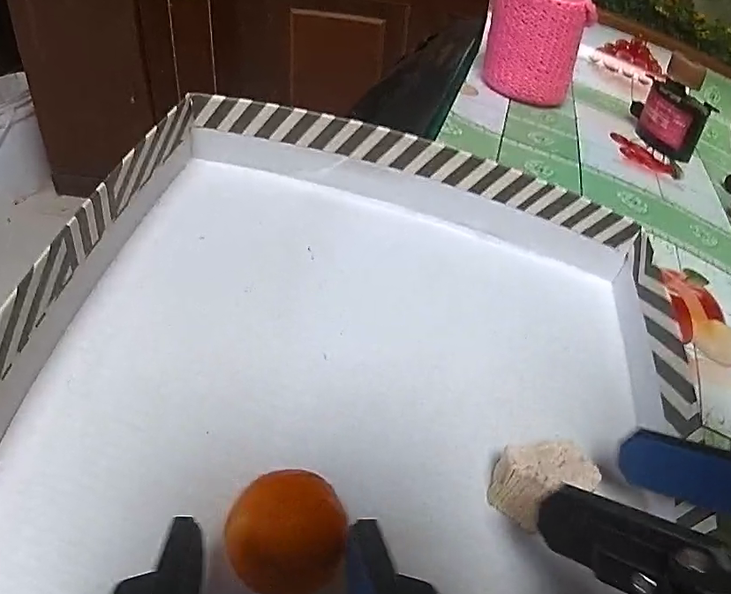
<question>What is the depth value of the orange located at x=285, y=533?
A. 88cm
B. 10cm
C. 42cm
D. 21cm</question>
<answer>B</answer>
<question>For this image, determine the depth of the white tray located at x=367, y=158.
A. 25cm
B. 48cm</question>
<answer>A</answer>
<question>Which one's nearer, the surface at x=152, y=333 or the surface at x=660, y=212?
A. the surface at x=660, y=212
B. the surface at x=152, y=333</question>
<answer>B</answer>
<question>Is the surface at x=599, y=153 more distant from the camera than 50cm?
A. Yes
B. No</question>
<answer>B</answer>
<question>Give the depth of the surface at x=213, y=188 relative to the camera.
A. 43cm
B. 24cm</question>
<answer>B</answer>
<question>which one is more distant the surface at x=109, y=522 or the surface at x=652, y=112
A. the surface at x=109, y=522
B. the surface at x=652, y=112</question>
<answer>B</answer>
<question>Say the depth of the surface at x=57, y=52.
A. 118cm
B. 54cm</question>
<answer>A</answer>
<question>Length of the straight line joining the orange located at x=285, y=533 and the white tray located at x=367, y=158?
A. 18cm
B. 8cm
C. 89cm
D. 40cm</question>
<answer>A</answer>
